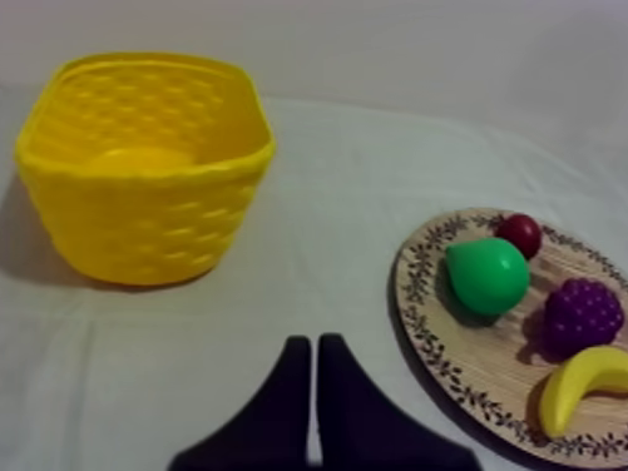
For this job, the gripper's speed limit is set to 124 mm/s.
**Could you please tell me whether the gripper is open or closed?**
Closed, or very nearly so.

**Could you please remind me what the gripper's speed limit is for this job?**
124 mm/s.

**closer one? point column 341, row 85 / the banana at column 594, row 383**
the banana at column 594, row 383

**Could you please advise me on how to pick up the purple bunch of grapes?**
Grip it gently around its sides and lift straight up, taking care not to knock the items beside it.

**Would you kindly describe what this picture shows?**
A yellow basket with a woven texture stands on a pale surface, with a round patterned plate of toy-like fruit to the right and dark gripper fingers at the bottom.

